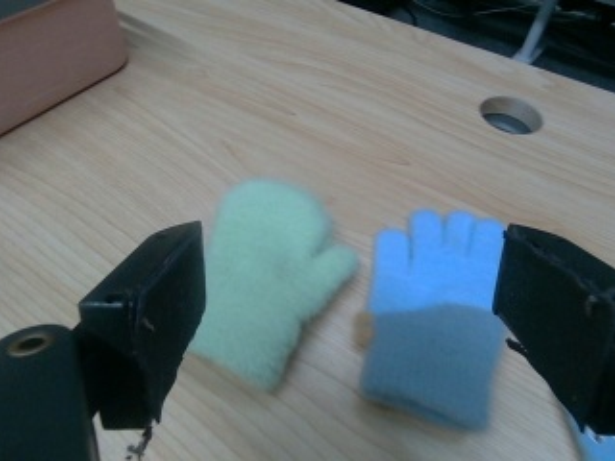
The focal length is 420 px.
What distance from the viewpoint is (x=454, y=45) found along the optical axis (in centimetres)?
40.3

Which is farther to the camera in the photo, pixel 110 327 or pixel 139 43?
pixel 139 43

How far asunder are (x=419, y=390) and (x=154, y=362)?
0.458 feet

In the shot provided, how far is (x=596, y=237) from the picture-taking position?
0.26m

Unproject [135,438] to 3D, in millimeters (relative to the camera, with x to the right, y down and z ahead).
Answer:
(-76, 93, 185)

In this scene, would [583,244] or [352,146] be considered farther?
[352,146]

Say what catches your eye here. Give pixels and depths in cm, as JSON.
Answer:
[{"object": "counter", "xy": [191, 145], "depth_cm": 30.4}, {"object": "blue glove", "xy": [429, 308], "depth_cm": 21.5}, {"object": "green mitten", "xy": [273, 264], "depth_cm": 21.7}]

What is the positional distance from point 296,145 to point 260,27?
6.94 inches

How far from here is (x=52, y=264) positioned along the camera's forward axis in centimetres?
23.9

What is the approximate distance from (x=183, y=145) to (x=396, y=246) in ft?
0.56

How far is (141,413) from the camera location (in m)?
0.07

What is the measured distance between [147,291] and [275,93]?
30.2 cm

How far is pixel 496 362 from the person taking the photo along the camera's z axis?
198 mm

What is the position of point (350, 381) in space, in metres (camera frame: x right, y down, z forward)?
(0.021, 0.073, 0.203)

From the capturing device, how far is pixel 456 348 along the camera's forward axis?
0.646ft

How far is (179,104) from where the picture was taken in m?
0.33

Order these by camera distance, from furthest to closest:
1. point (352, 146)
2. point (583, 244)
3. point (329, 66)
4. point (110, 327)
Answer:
point (329, 66) → point (352, 146) → point (583, 244) → point (110, 327)

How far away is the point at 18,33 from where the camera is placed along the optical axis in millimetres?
275
